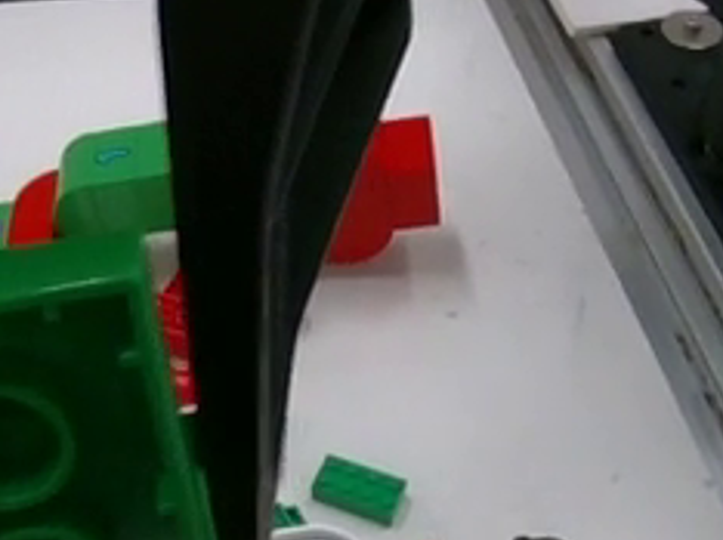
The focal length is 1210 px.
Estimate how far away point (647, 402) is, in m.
0.469
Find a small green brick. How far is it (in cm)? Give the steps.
Location: (359, 492)
Edge pixels: (315, 475), (400, 504)
Span in the image = sqrt((400 - 315)^2 + (504 - 475)^2) = 90 px
True span ≈ 3.3 cm
Depth = focal length * true span / span in the image = 1210 * 3.3 / 90 = 44.4 cm
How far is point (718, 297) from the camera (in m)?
0.494
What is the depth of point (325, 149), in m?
0.150
